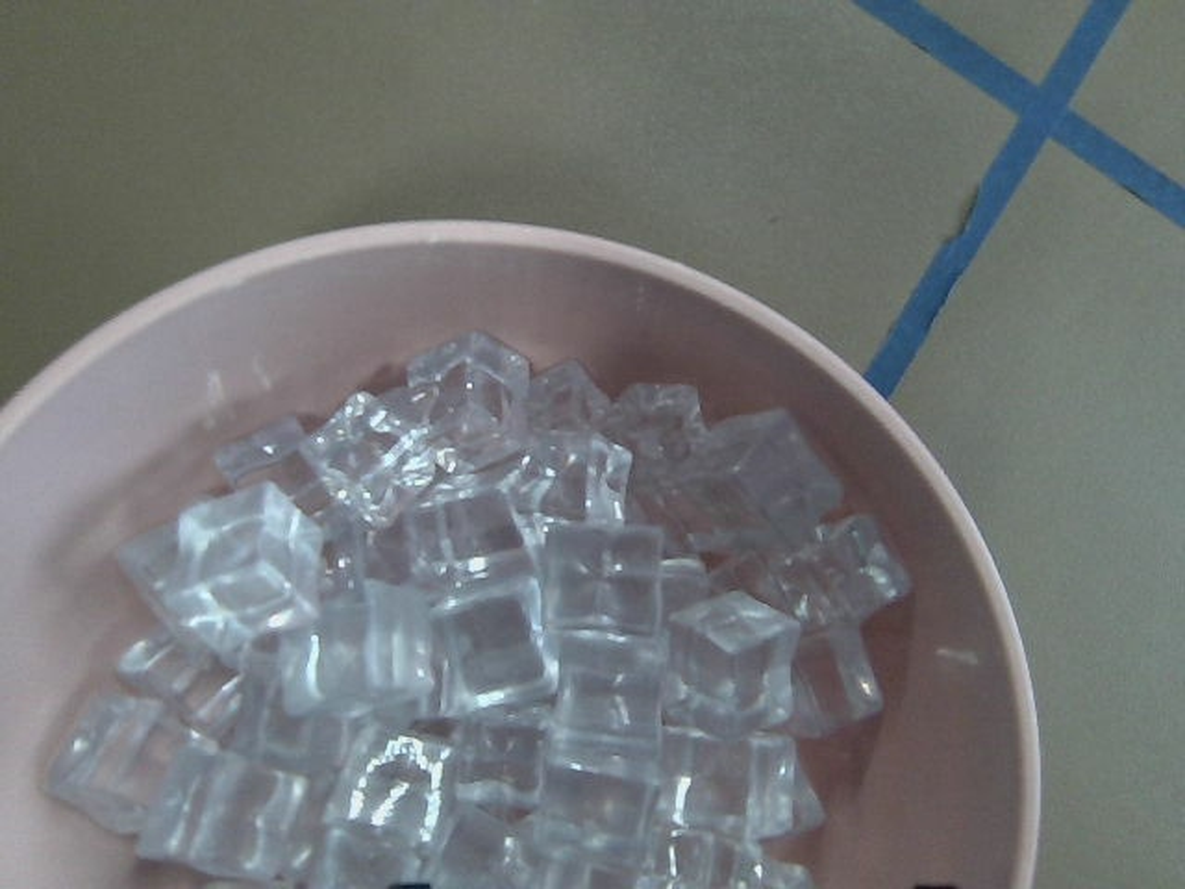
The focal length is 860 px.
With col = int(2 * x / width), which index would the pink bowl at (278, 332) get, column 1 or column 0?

Column 0

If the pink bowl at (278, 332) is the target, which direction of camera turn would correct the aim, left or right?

Left

